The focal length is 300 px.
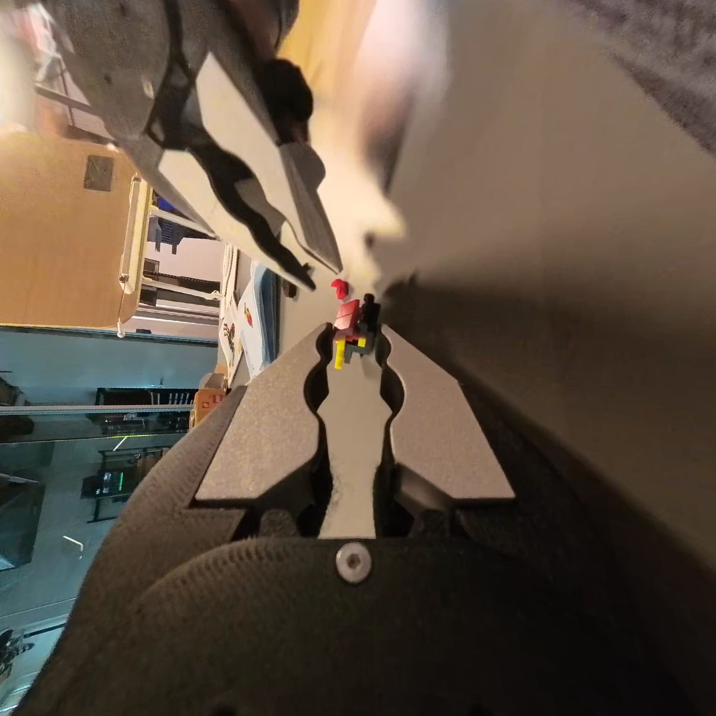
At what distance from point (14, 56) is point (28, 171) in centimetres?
39.7

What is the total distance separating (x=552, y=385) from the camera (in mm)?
86

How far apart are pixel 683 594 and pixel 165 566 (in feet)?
0.333

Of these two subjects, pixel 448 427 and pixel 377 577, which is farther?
pixel 448 427

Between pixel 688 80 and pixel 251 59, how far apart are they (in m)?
0.142

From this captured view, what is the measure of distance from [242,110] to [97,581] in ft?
0.547

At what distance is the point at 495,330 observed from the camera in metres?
0.102

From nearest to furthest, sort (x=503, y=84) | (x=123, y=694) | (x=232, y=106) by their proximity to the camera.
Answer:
(x=123, y=694), (x=503, y=84), (x=232, y=106)

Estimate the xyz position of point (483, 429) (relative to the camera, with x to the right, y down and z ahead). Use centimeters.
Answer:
(3.4, 1.9, 8.0)

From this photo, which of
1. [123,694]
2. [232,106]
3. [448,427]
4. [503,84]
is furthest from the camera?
[232,106]

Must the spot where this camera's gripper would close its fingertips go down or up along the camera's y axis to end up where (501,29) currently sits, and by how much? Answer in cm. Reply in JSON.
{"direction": "up", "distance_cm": 10.5}

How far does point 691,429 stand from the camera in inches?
2.46

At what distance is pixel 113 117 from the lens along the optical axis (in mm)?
149

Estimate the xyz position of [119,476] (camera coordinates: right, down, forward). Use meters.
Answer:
(-3.962, 1.964, 4.983)

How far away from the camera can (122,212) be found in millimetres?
529

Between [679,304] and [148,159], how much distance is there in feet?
0.740

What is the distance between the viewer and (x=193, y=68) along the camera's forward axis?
0.128m

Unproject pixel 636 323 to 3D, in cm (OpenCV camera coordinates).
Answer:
(6.6, -0.8, 7.1)

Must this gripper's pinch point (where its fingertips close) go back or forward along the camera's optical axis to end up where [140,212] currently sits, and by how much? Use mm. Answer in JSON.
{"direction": "forward", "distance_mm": 373}

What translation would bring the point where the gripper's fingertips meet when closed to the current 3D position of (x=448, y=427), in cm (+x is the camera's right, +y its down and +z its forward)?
(2.4, 3.4, -7.1)

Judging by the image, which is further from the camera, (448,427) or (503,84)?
(503,84)

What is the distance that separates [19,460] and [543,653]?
20.730 ft

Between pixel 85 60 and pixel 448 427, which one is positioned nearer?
pixel 448 427

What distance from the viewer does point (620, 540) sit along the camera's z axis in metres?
0.070

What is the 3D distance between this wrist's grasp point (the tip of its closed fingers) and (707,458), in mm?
121

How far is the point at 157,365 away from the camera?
412.5 centimetres

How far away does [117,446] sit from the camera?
4714mm
